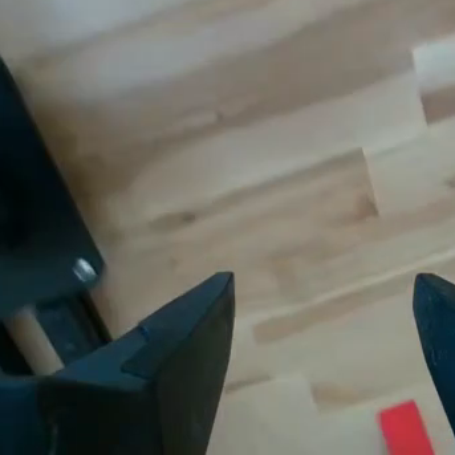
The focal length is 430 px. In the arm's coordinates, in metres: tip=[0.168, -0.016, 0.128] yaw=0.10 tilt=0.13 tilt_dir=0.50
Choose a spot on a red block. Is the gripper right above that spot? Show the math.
Red block: pixel (399, 419)
Spot straight below the gripper: (278, 179)
Error right in the image ≈ 0.086 m
Error up in the image ≈ -0.183 m
Image right, in the arm's axes = (cos(yaw), sin(yaw)) = (cos(0.10), sin(0.10)) = (0.995, 0.100)
Image up, in the arm's axes = (-sin(yaw), cos(yaw)) = (-0.100, 0.995)
Move = error right · image right + error up · image up = 0.086 · (0.995, 0.100) + (-0.183) · (-0.100, 0.995) = (0.104, -0.173) m
Target = tip + move = (0.168, -0.016) + (0.104, -0.173) = (0.272, -0.189) m
Distance to move = √(0.104² + (-0.173)²) = 0.202 m
Lined up (within 0.02 m)? 0.202 ≥ 0.02, so no
